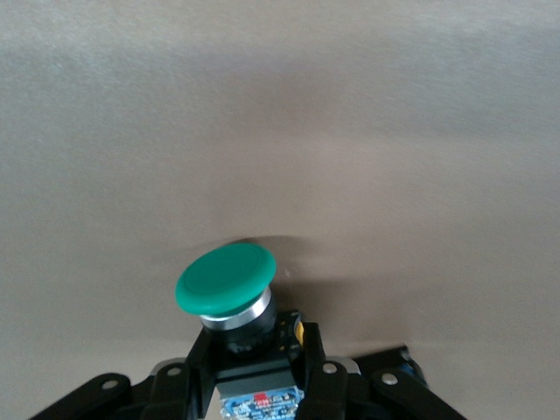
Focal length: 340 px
Input: Distance between the spot at 17,298 and the green button seen at 227,281 please
A) 5.3 centimetres
B) 11.5 centimetres
Output: B
Input: Guess how far the green button seen at 227,281 is from the lens.
A) 6.6 centimetres
B) 12.6 centimetres
Output: B
Input: Roughly how far is the spot at 346,365 from the spot at 203,153 in the actual scene?
A) 10.5 centimetres
B) 1.7 centimetres
C) 3.1 centimetres
D) 5.7 centimetres
Output: A
Input: How far apart, point to point, are the spot at 532,275 and the spot at 283,381?
A) 11.7 centimetres
B) 7.5 centimetres
C) 28.4 centimetres
D) 18.2 centimetres
Output: A
Input: For this image, is the spot at 290,269 less than 10 centimetres away from the camera?
A) Yes
B) No
Output: B
Input: How far does the spot at 290,269 sit from the spot at 248,332?
A) 3.4 centimetres
B) 1.7 centimetres
C) 0.8 centimetres
D) 7.0 centimetres
Output: A
Input: Estimate the camera's range to the spot at 283,381.
A) 28.3 centimetres
B) 13.2 centimetres
Output: B
